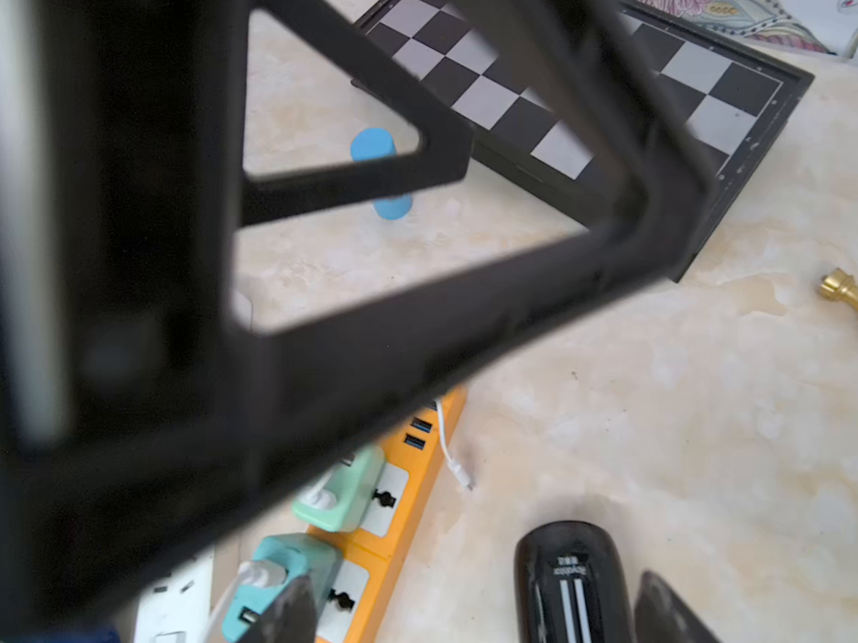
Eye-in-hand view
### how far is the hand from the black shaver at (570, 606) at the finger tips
Around 14.9 cm.

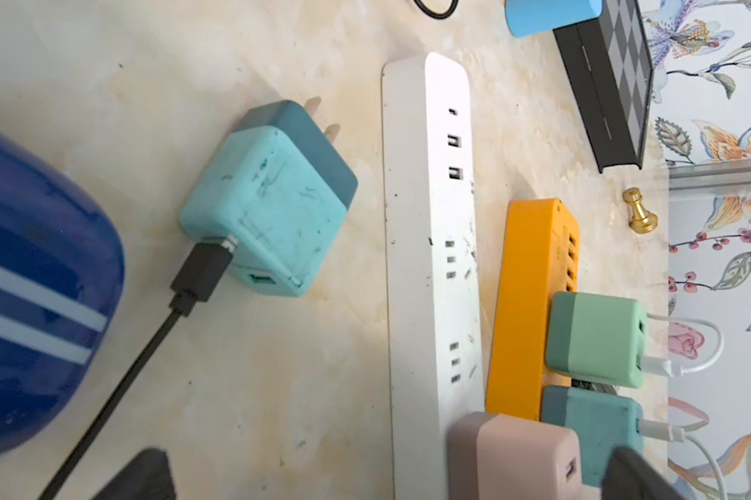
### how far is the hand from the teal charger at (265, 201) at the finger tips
Around 7.9 cm.

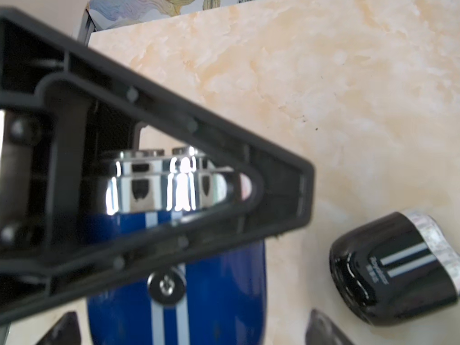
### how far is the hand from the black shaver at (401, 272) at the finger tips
Around 14.7 cm.

